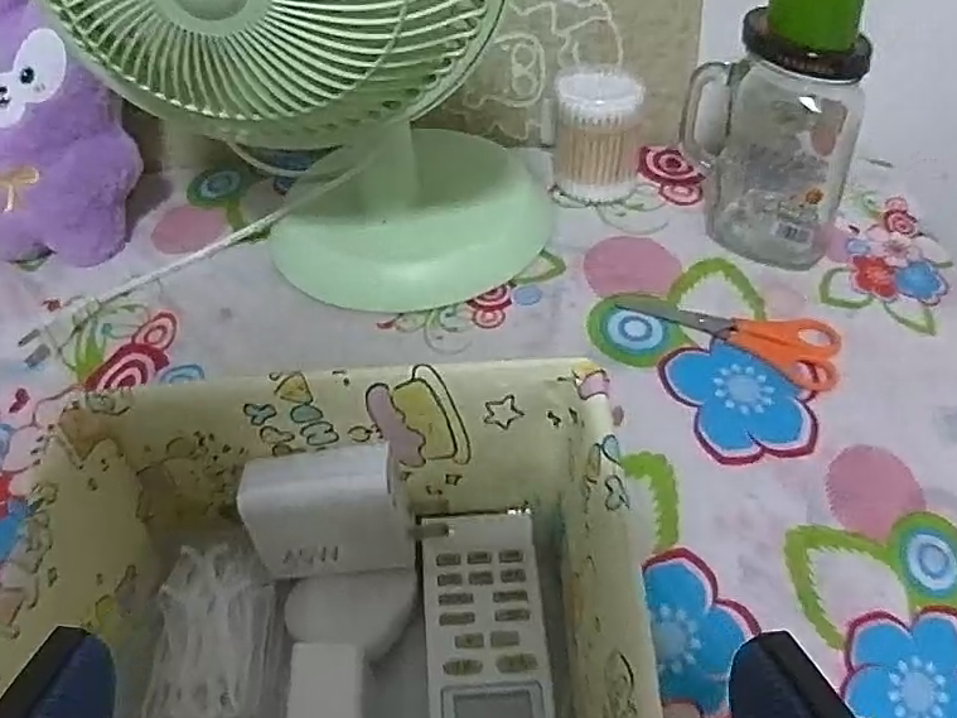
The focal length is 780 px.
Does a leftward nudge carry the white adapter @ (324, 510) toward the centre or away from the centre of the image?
away from the centre
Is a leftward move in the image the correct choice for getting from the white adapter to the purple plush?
yes
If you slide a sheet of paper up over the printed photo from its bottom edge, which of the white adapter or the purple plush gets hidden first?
the white adapter
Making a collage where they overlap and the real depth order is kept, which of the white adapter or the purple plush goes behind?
the purple plush
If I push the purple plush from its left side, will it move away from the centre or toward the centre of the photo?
toward the centre
